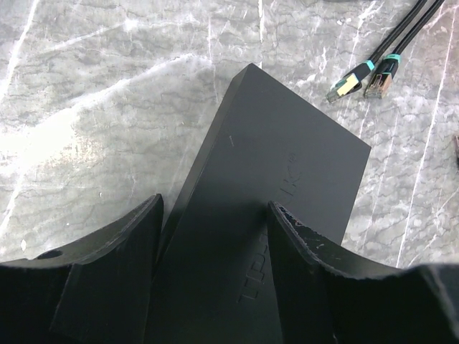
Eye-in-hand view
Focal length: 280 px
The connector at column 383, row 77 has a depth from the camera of 8.5 in.
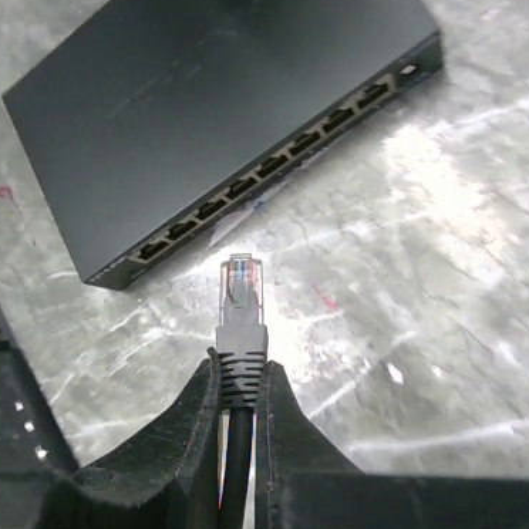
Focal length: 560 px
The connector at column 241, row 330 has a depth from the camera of 5.8 in.
